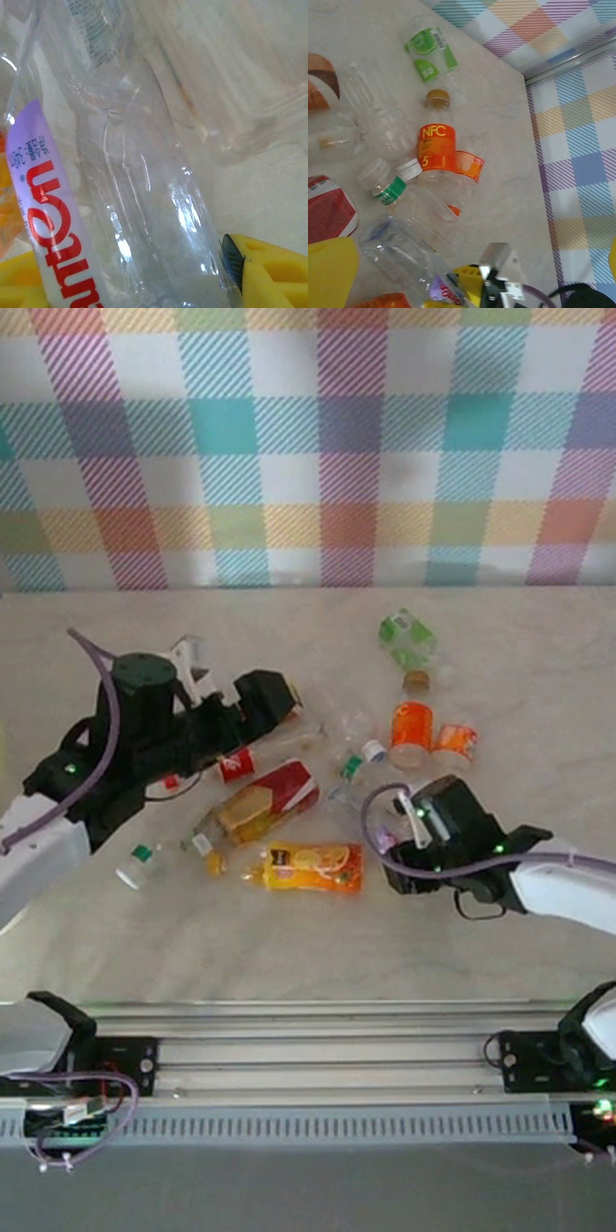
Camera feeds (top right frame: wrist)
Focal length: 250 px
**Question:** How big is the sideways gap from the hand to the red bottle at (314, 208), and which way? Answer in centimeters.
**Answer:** left 14.6 centimeters

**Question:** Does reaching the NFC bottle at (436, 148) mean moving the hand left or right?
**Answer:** left

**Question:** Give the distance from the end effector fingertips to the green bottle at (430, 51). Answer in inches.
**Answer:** about 15.5 inches

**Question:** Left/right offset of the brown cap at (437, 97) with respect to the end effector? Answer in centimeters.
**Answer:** left 7.1 centimeters

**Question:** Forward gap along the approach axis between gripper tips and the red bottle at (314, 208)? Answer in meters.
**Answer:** about 0.109 meters

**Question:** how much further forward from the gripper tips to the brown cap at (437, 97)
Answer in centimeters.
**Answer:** about 35.1 centimeters

